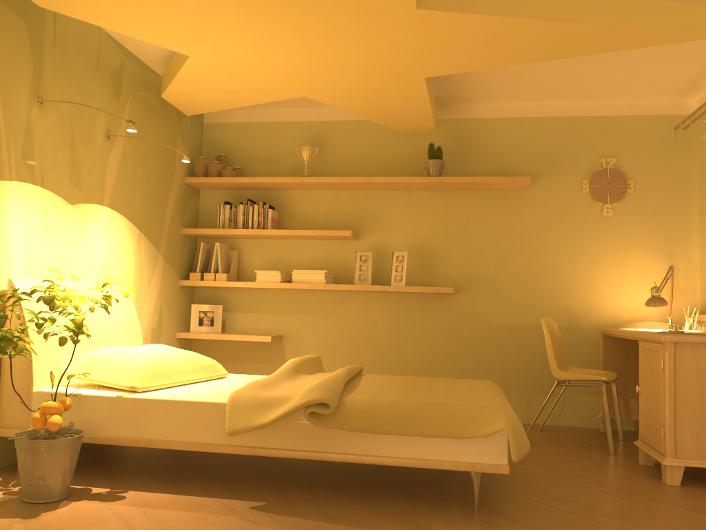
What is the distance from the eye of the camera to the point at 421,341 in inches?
184

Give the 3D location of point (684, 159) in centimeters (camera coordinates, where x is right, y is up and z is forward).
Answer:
(242, 77, 446)

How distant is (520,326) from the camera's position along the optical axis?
456 centimetres

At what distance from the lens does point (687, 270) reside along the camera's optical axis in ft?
14.4

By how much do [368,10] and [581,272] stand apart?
2.67 meters

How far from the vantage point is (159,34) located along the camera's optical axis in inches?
122

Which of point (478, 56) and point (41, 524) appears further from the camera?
point (478, 56)

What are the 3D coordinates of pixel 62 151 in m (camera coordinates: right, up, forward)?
(-1.55, 0.61, 3.27)

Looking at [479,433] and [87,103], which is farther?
[87,103]

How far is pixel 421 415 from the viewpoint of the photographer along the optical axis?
2441 mm

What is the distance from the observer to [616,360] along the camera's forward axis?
14.0 feet

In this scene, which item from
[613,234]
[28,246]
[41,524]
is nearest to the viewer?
[41,524]

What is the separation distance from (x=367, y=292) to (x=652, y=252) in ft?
6.92

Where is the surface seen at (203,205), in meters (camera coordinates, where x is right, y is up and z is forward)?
(-1.23, 0.49, 5.03)

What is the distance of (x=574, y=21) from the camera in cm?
284

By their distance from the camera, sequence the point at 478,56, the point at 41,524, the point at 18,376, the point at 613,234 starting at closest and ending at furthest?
1. the point at 41,524
2. the point at 18,376
3. the point at 478,56
4. the point at 613,234

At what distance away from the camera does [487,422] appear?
2.39 metres

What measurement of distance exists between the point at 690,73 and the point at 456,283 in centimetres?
209

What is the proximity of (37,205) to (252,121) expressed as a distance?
7.41 ft

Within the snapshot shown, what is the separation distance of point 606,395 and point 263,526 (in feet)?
7.53

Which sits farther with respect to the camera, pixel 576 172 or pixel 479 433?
pixel 576 172

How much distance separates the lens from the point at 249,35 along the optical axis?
3.08 metres

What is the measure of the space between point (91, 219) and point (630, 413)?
3.74 m
